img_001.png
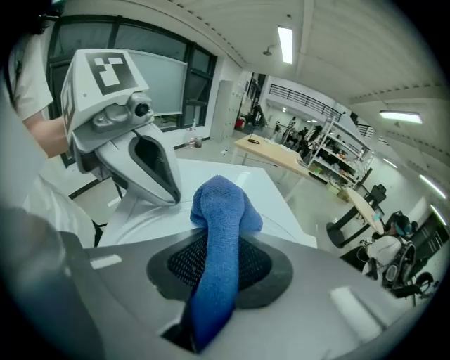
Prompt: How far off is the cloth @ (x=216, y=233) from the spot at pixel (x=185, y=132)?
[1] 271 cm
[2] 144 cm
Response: 1

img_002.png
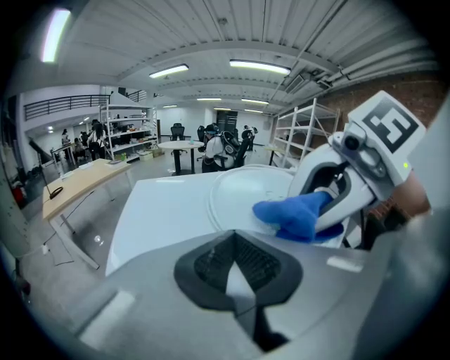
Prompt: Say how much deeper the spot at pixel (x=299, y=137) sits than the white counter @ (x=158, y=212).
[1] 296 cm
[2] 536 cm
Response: 1

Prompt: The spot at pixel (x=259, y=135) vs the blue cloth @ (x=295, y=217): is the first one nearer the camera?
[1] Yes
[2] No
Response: 2

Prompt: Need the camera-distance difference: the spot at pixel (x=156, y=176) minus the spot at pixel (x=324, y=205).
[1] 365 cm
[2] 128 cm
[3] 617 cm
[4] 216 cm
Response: 4

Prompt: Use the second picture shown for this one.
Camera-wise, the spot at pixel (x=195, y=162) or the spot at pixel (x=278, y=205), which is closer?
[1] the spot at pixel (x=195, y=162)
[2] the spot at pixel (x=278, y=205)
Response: 2

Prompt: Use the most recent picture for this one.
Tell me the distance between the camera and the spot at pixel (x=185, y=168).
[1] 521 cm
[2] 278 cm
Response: 2

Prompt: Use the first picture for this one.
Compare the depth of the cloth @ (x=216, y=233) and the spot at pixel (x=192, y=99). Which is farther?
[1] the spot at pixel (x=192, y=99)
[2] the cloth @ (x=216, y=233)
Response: 1

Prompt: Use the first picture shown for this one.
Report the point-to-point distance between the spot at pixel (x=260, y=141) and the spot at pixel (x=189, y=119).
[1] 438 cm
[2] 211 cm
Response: 2

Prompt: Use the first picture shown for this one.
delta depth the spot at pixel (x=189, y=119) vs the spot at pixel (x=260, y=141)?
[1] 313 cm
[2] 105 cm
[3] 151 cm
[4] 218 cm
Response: 2

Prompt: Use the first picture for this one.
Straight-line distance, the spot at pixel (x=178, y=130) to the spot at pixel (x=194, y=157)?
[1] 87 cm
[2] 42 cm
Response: 1

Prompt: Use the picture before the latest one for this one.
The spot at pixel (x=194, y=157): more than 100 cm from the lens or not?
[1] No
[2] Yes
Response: 2

